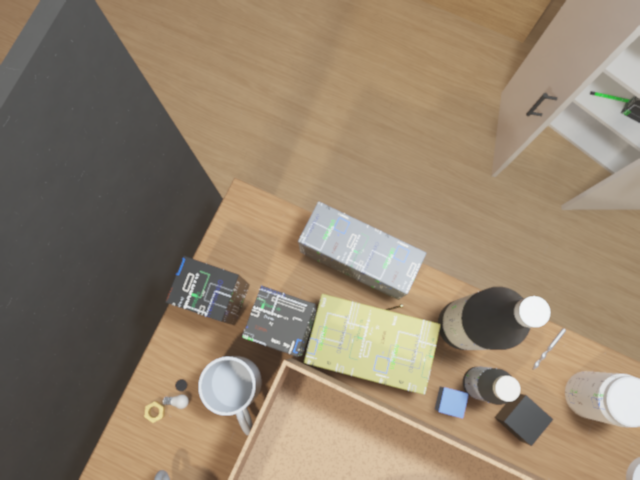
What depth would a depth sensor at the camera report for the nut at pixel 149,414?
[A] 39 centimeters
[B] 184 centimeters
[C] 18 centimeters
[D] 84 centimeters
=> D
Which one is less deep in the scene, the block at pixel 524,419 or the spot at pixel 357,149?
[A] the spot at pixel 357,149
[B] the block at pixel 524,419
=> B
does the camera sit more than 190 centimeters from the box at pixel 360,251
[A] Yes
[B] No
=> B
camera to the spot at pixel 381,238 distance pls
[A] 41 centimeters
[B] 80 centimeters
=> B
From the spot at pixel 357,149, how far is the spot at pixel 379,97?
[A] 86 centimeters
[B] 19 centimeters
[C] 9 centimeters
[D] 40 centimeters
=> B
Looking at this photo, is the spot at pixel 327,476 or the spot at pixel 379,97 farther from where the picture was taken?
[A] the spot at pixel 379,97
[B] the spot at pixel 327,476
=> A
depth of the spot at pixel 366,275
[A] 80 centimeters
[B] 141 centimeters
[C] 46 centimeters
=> A
